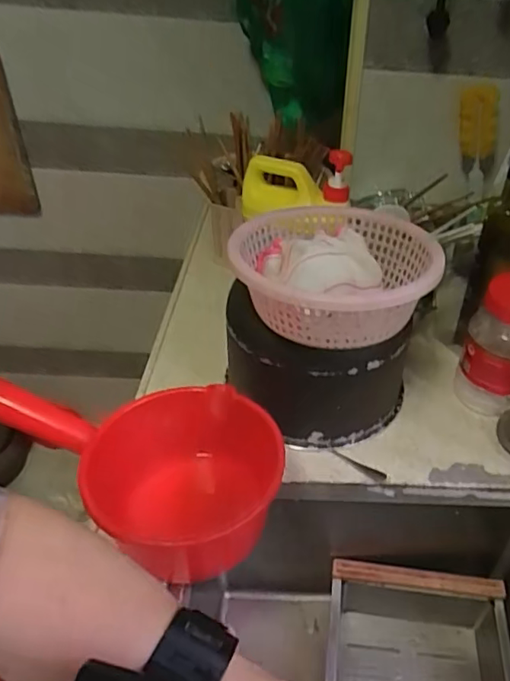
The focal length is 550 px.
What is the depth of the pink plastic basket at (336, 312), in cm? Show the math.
Opposite edges: (227, 258), (445, 258)
Real span ≈ 21.7 cm
Apparent span = 445 − 227 = 218 px
Distance = focal length × real span ÷ apparent span = 550 × 21.7 ÷ 218 = 54.7 cm
